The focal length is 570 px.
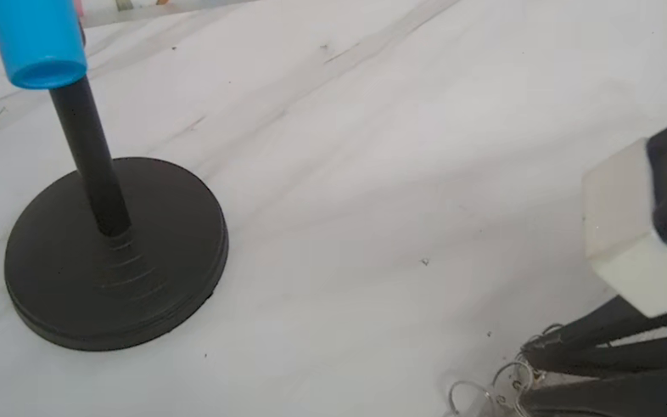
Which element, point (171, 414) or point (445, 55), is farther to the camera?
point (445, 55)

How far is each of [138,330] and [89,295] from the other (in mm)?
31

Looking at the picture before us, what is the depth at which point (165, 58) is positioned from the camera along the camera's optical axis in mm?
438

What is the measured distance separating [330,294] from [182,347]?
0.266 feet

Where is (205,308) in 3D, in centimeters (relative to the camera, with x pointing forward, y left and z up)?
(30.9, 6.7, -4.9)

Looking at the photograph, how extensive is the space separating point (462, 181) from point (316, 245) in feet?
0.35

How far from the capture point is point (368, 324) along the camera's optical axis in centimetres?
30.7

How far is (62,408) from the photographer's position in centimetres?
27.3

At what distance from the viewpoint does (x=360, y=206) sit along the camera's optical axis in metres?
0.36

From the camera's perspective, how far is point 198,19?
470mm

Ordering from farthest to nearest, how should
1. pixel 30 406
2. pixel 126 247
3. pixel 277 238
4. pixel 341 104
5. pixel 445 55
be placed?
1. pixel 445 55
2. pixel 341 104
3. pixel 277 238
4. pixel 126 247
5. pixel 30 406

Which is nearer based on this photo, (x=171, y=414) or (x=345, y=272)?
(x=171, y=414)

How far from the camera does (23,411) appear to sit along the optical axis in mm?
272

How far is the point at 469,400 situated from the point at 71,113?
223 millimetres

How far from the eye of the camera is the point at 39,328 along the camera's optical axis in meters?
0.29

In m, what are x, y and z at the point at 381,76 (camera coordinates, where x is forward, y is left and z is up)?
(0.438, -0.038, 0.096)

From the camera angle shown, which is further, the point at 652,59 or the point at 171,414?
the point at 652,59

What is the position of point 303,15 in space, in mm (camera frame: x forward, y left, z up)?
(483, 25, 153)

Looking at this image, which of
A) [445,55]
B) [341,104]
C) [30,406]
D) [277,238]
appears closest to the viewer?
[30,406]

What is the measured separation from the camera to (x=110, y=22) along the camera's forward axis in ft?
1.64

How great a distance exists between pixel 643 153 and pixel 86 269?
0.27m

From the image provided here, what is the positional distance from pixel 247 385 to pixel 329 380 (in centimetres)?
4.0

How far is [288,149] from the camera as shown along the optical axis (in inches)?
15.09
